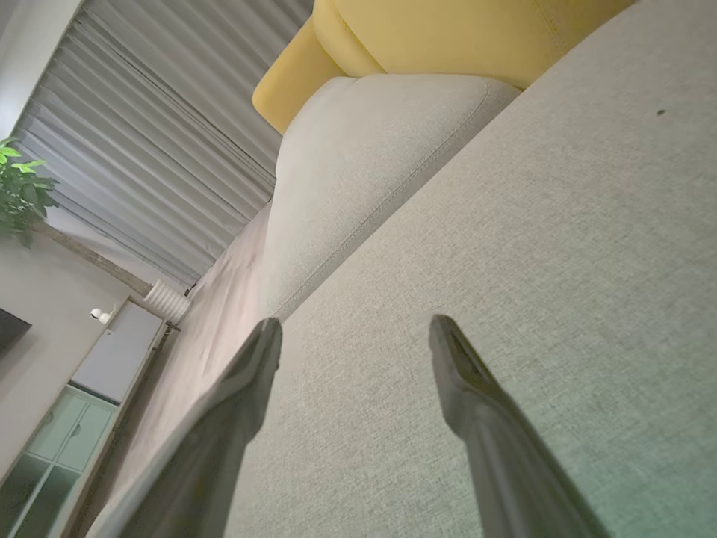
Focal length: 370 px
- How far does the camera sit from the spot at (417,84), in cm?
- Its depth is about 74.1 cm.
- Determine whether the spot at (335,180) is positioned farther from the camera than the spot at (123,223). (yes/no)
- No
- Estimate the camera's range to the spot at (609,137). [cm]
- The spot at (609,137) sits about 22.2 cm away.
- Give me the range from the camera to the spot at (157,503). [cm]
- I'd estimate 5.4 cm.
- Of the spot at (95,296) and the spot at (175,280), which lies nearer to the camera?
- The spot at (95,296) is closest.
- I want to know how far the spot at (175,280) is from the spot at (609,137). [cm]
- Close to 426.9 cm.
